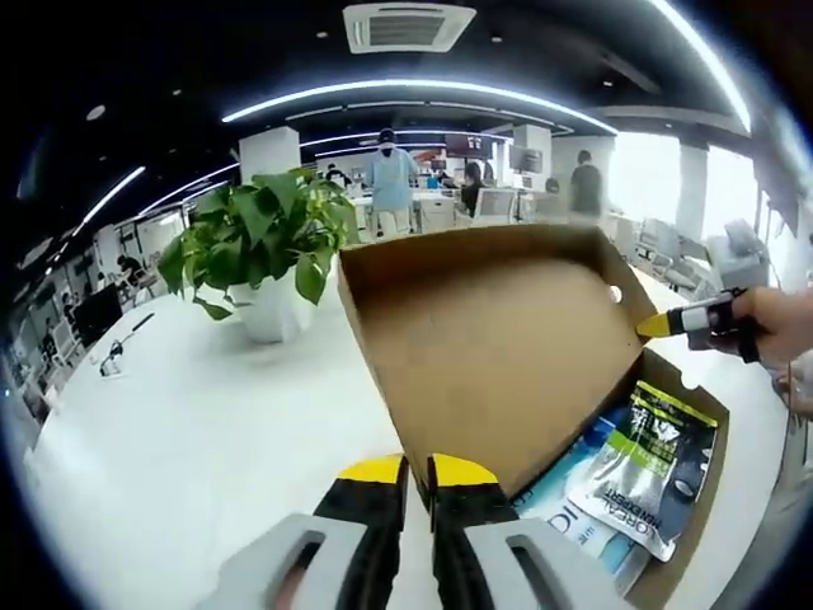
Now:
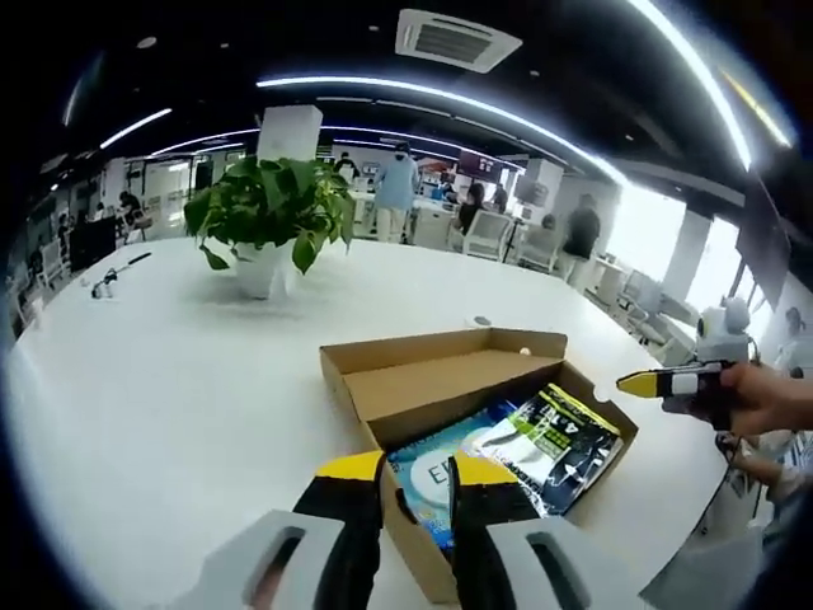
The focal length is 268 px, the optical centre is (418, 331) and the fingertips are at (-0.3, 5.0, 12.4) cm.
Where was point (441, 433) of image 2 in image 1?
[542, 481]
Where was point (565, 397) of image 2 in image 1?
[657, 394]
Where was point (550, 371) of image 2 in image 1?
[634, 367]
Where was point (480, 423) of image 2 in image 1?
[580, 456]
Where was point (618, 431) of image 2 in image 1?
[714, 422]
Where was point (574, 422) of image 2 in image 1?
[673, 424]
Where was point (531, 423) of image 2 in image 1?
[633, 439]
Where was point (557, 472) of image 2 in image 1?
[668, 492]
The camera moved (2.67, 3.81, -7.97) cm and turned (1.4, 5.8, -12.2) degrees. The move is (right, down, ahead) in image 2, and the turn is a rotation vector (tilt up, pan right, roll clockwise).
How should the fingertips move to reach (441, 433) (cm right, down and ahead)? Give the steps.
In image 1: (542, 481)
Lens distortion: too large to triangulate
Estimated depth ~ 25.2 cm
Right of the camera ~ 2.3 cm
Down from the camera ~ 10.2 cm
From the fingertips = (right, down, depth) - fingertips = (2.3, 10.2, 25.2) - (-0.3, 5.0, 12.4) = (2.6, 5.2, 12.8) cm
Would the fingertips close on that exact spot? no
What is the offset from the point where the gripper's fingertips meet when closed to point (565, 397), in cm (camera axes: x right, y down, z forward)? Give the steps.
In image 1: (657, 394)
Lens distortion: too large to triangulate
Estimated depth ~ 29.4 cm
Right of the camera ~ 18.6 cm
Down from the camera ~ 8.3 cm
From the fingertips = (right, down, depth) - fingertips = (18.6, 8.3, 29.4) - (-0.3, 5.0, 12.4) = (18.9, 3.3, 17.0) cm
Would the fingertips close on that exact spot? no
